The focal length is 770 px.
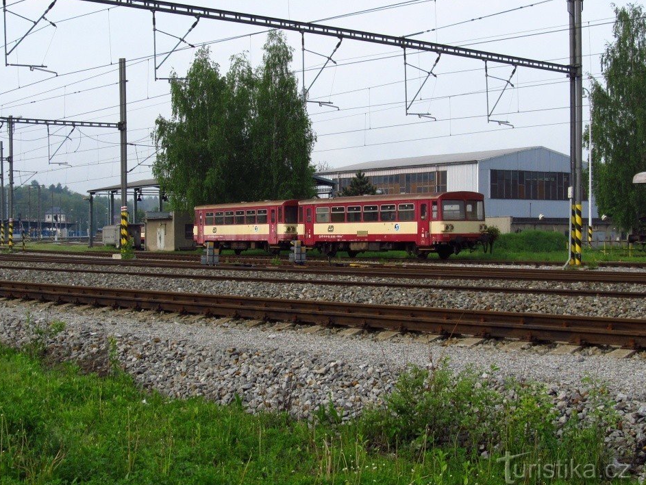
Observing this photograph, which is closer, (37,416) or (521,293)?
(37,416)

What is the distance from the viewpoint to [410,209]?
1276 inches

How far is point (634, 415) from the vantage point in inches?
266

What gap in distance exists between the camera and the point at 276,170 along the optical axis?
49491mm

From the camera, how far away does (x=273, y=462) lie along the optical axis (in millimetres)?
6179

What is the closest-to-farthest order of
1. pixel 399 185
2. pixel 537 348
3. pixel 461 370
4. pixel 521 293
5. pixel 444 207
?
pixel 461 370 → pixel 537 348 → pixel 521 293 → pixel 444 207 → pixel 399 185

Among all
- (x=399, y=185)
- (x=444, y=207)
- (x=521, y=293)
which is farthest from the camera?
(x=399, y=185)

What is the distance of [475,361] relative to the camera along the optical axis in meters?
9.73

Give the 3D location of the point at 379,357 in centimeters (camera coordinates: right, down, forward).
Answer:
(71, 147, 991)

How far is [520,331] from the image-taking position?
37.5ft

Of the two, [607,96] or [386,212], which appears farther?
[607,96]

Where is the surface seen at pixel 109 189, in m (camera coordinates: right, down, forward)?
(-17.19, -4.27, 61.55)

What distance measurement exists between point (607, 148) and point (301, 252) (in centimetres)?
2810

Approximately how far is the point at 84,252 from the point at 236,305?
29.6m

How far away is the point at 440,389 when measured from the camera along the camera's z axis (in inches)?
285

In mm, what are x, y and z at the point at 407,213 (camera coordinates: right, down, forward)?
(3525, -1222, 32561)

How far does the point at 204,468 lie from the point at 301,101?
151ft

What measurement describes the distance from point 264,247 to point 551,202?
38.6m

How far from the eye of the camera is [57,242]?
247 feet

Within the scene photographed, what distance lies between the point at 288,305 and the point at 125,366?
15.3 feet

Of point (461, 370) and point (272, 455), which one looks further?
point (461, 370)

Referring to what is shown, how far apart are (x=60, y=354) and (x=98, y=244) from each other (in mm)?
52572

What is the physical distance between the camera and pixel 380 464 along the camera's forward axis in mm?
6196
